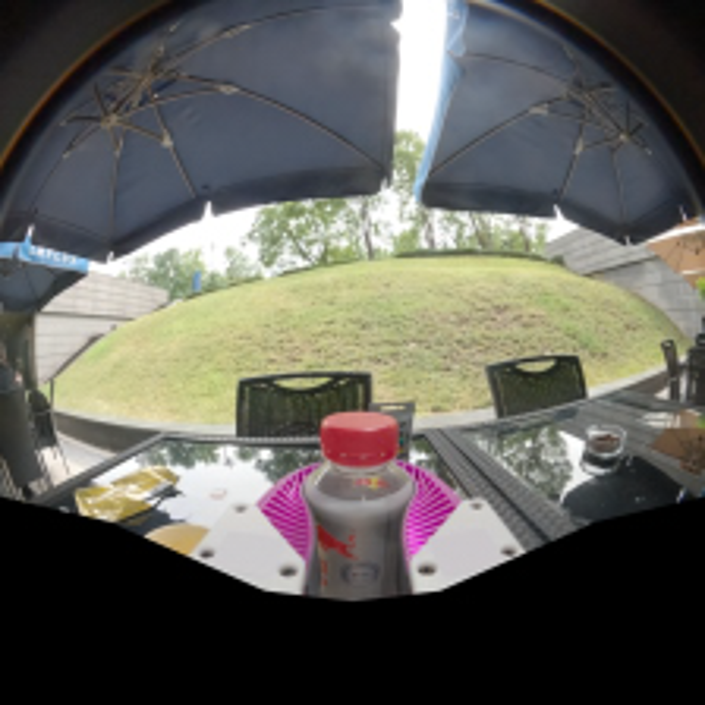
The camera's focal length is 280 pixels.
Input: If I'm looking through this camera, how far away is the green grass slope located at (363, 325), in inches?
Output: 144.9 inches.
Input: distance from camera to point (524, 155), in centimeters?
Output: 117.9 centimeters.
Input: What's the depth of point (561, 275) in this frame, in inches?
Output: 156.7 inches.
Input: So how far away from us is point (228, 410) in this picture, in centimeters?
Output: 284.3 centimeters.
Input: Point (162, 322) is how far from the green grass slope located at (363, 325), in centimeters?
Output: 391.6 centimeters.
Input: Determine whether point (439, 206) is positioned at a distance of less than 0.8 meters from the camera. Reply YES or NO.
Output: NO.
